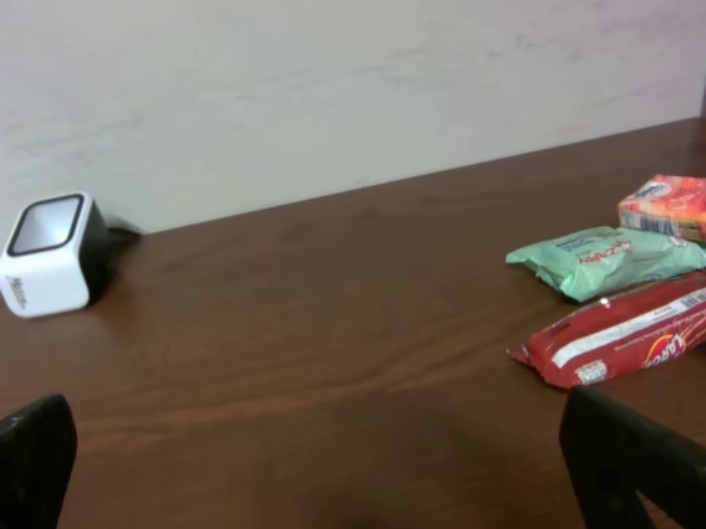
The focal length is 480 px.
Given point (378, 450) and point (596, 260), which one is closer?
point (378, 450)

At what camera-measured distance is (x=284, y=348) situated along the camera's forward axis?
36.9 centimetres

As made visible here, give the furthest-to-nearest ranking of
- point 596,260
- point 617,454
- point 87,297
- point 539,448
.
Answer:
point 87,297
point 596,260
point 539,448
point 617,454

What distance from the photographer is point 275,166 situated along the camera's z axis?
575mm

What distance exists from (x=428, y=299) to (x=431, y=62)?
0.984 feet

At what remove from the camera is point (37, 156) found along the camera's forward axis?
0.52 m

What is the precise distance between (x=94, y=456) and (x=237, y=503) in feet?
0.38

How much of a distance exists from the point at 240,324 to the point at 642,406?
28.8cm

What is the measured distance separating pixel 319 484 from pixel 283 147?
0.40m

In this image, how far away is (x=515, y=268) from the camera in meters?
0.41

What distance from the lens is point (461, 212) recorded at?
0.51 m

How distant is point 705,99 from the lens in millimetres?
627

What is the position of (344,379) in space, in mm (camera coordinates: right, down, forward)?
(-6, 80, 333)

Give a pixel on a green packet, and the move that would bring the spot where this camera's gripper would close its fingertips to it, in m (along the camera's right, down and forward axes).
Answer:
(608, 253), offset (0.197, -0.043, 0.275)

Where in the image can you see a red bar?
[650, 326]

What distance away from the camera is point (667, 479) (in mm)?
73

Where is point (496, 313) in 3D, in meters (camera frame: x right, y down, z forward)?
(0.106, 0.037, 0.366)

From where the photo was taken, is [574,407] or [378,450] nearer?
[574,407]

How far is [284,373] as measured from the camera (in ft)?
1.13
